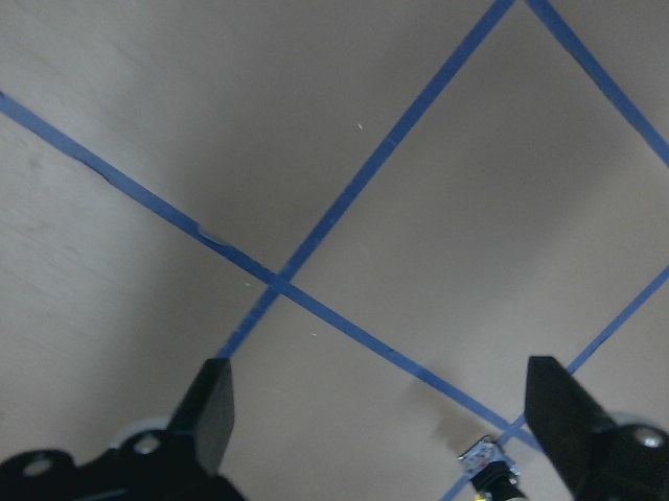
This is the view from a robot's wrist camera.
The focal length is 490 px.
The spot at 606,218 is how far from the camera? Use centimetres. Approximately 35.4cm.
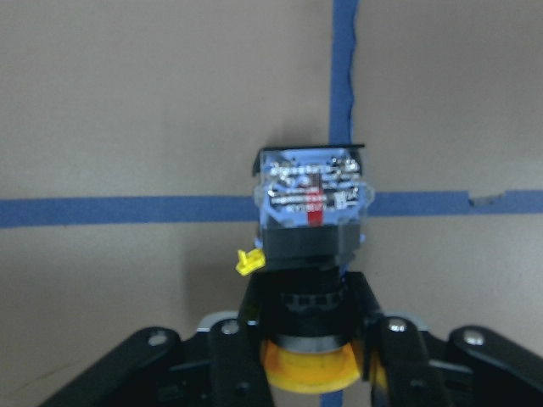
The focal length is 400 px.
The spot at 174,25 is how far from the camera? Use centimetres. Approximately 13.6cm.
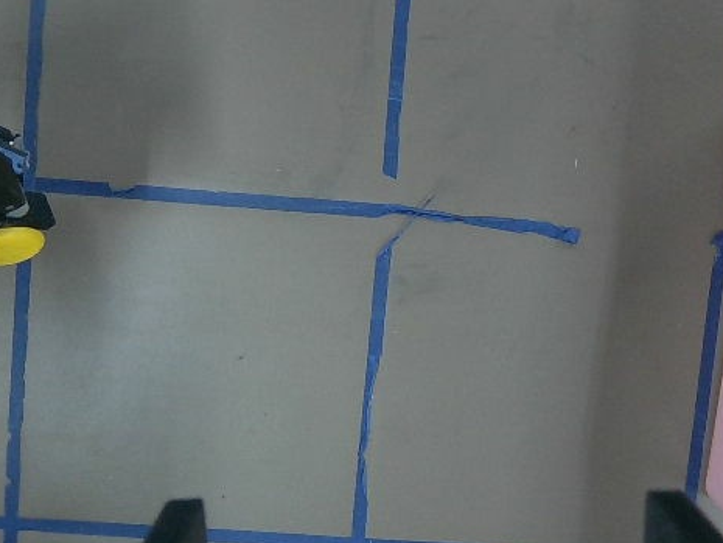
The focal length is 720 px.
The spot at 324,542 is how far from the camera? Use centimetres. Approximately 51.5cm.
